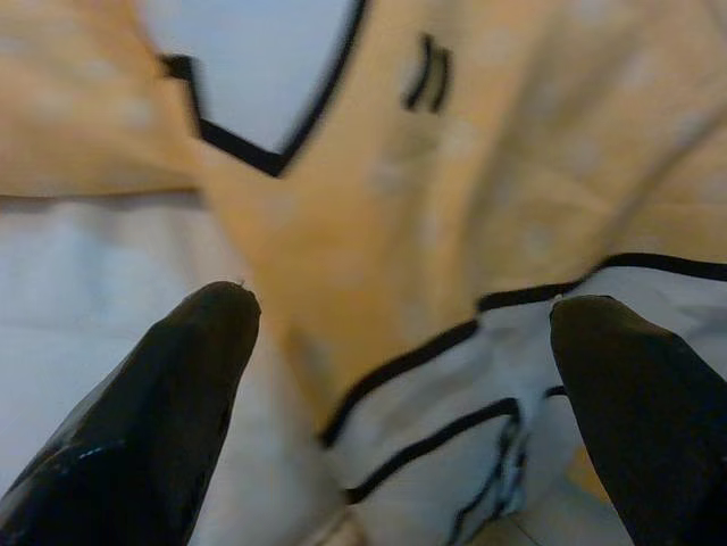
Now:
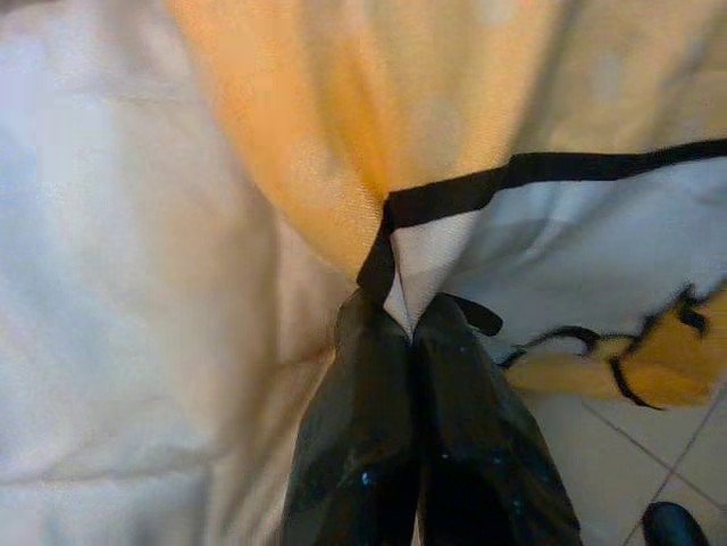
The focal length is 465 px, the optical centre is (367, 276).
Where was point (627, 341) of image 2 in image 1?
out of view
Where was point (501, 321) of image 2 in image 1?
out of view
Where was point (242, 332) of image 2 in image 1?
out of view
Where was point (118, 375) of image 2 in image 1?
out of view
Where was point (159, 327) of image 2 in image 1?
out of view
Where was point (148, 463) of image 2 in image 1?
out of view
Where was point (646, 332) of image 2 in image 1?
out of view
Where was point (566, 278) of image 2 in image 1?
out of view
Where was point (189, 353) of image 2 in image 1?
out of view
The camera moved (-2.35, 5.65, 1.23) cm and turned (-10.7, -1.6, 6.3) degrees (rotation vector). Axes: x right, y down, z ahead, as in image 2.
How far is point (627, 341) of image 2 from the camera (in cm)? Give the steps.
Match in image 1: out of view, so can't triangulate
Estimated depth ≈ 18.6 cm
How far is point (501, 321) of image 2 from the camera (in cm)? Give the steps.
Match in image 1: out of view, so can't triangulate
Estimated depth ≈ 12.8 cm
